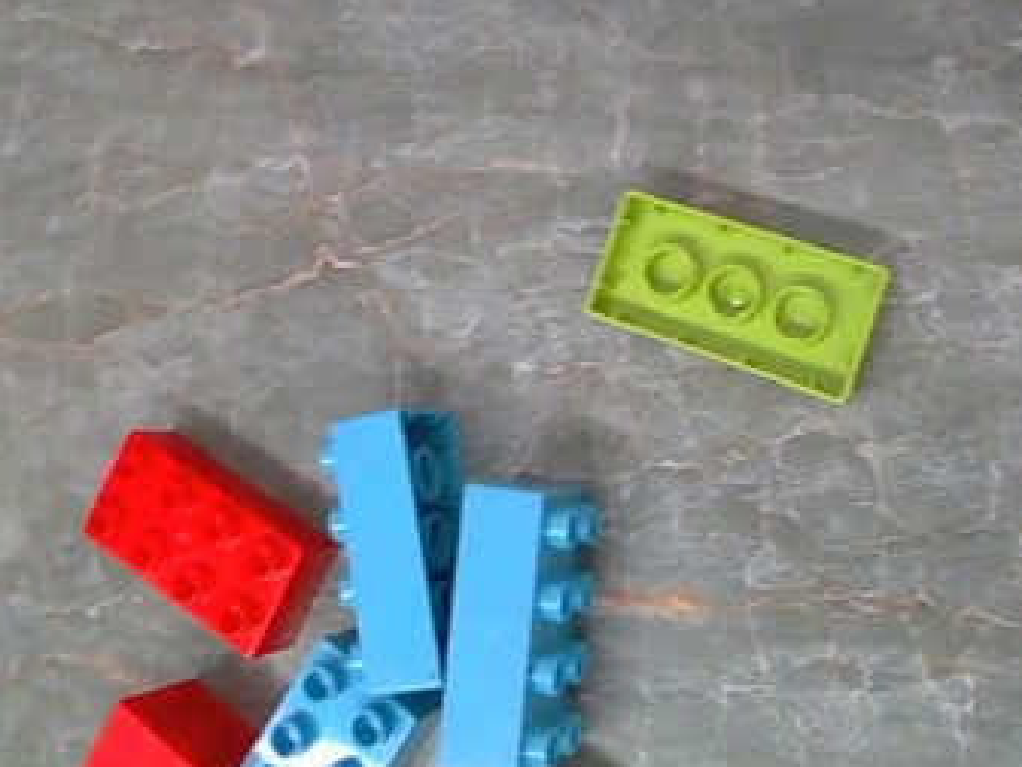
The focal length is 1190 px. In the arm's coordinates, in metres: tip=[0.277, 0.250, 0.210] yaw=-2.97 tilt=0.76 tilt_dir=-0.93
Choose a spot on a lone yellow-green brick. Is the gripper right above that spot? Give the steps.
Lone yellow-green brick: pixel (740, 296)
Spot straight below the gripper: (835, 547)
Error right in the image: about -0.018 m
Error up in the image: about 0.057 m
Image right, in the arm's axes = (cos(yaw), sin(yaw)) = (cos(-2.97), sin(-2.97)) = (-0.985, -0.171)
Image up, in the arm's axes = (-sin(yaw), cos(yaw)) = (0.171, -0.985)
Move = error right * image right + error up * image up = -0.018 * (-0.985, -0.171) + 0.057 * (0.171, -0.985) = (0.027, -0.053) m
New position = tip + move = (0.277, 0.250) + (0.027, -0.053) = (0.304, 0.197) m
Length of the move = sqrt(0.027^2 + (-0.053)^2) = 0.059 m
Lined up (within 0.02 m)? 0.059 >= 0.02, so no
